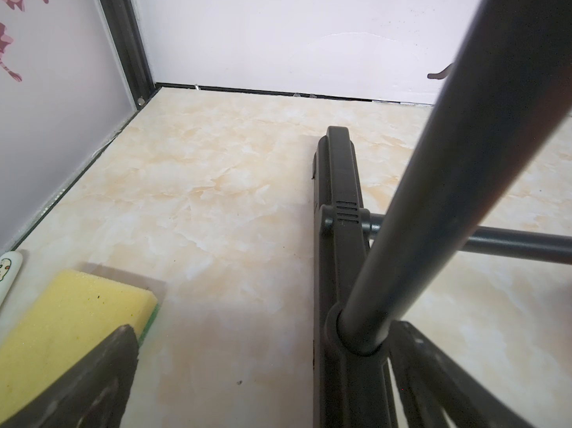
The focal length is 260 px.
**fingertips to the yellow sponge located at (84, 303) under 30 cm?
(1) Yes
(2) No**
1

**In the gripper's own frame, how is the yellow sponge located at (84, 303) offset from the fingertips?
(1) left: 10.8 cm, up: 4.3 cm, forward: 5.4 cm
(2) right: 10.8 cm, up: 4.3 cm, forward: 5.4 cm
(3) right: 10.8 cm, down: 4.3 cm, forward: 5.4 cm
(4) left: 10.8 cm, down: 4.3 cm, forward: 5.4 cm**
4

